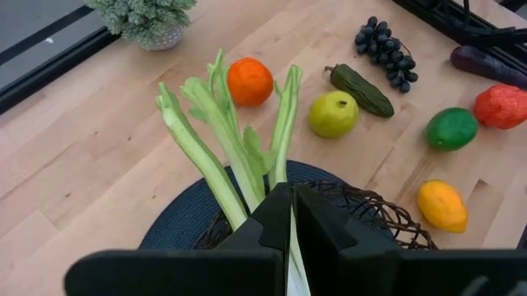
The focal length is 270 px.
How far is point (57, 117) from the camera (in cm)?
40.8
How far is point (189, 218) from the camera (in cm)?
37.0
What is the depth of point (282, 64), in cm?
48.6
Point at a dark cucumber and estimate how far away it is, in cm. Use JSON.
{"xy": [347, 79], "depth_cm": 45.3}
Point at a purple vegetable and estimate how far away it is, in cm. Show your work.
Pixel: (471, 60)
Edges: (486, 77), (492, 58)
Size in the image = sqrt((492 - 486)**2 + (77 - 58)**2) = 20 px
Physical size ~ 3.6 cm
Depth = focal length * physical size / size in the image = 270 * 3.6 / 20 = 48.6 cm
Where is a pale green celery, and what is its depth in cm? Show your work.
Pixel: (194, 148)
Edges: (191, 160), (209, 148)
Size in the image = sqrt((209 - 191)**2 + (160 - 148)**2) = 22 px
Physical size ~ 1.9 cm
Depth = focal length * physical size / size in the image = 270 * 1.9 / 22 = 23.3 cm
